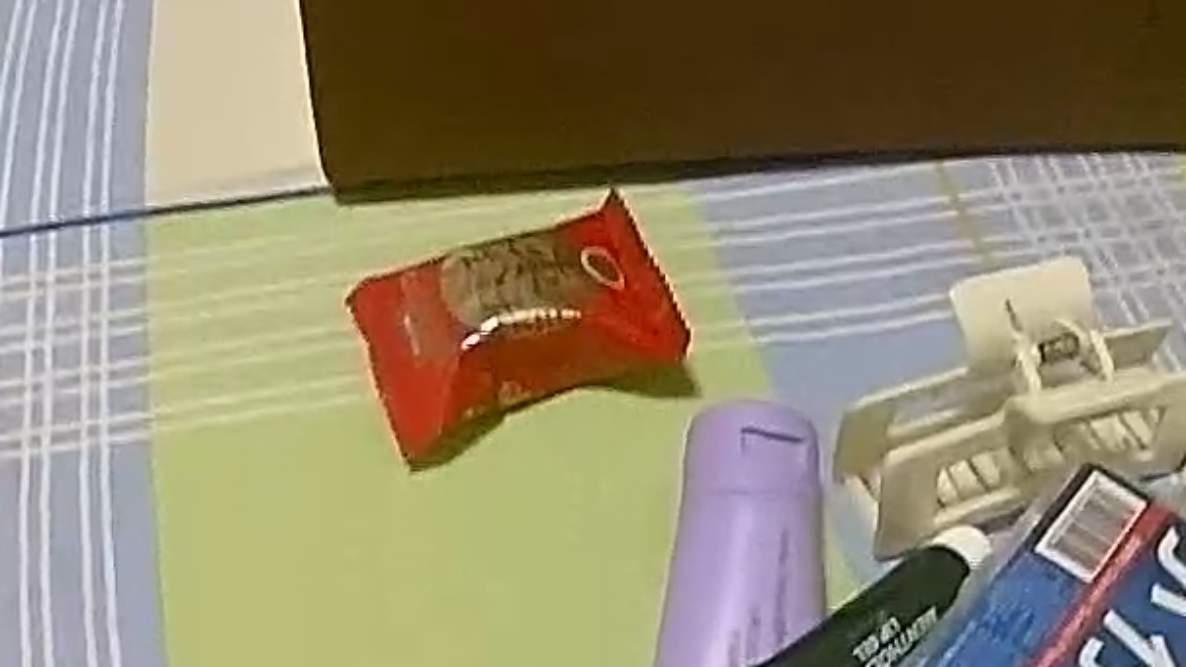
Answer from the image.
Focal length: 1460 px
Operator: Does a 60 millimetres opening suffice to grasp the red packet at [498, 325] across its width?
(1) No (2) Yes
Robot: 2
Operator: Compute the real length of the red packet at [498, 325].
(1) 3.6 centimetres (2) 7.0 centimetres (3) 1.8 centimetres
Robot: 2
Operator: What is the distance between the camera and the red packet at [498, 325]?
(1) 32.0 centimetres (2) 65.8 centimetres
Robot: 1
